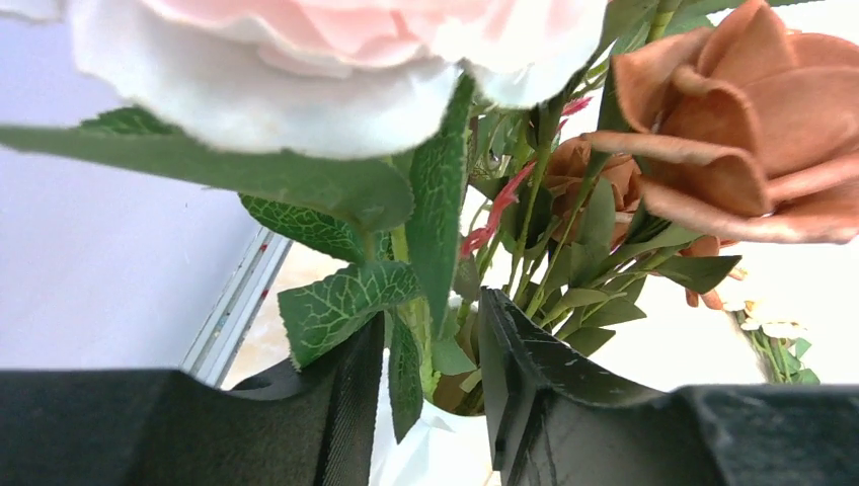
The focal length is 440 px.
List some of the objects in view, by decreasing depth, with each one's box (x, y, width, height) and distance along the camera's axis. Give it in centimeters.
white artificial flower: [740, 300, 67, 40]; 58.7 cm
brown artificial rose: [587, 0, 272, 243]; 7.2 cm
white artificial flower: [0, 0, 606, 159]; 5.3 cm

